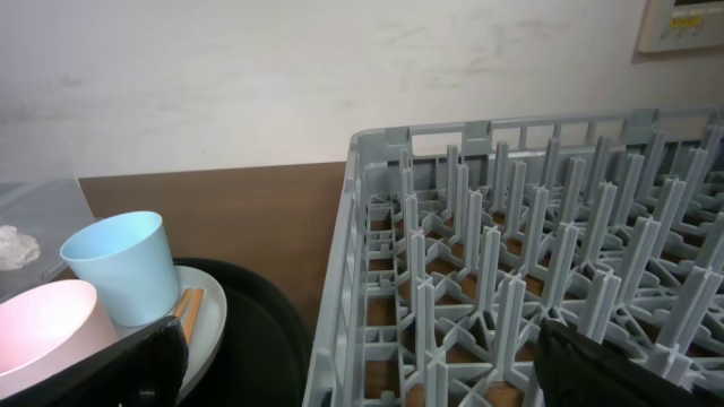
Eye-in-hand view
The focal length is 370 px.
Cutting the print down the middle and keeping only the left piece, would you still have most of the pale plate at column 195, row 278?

yes

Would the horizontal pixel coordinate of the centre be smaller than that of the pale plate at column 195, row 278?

no

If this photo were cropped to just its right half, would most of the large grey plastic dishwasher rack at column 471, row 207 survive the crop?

yes

